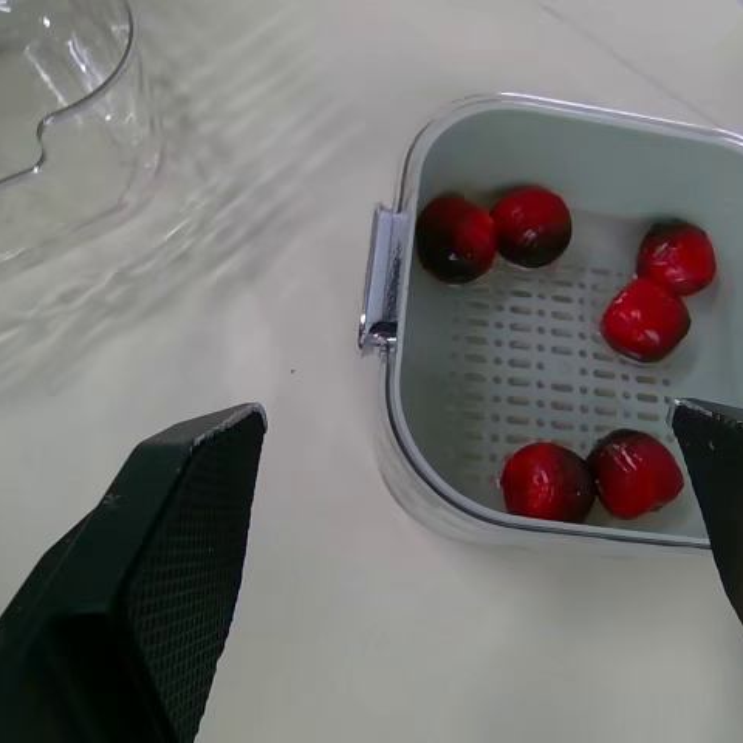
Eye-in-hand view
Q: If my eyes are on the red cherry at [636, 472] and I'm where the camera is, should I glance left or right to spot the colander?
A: left
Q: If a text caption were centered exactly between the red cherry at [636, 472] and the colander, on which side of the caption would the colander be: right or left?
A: left
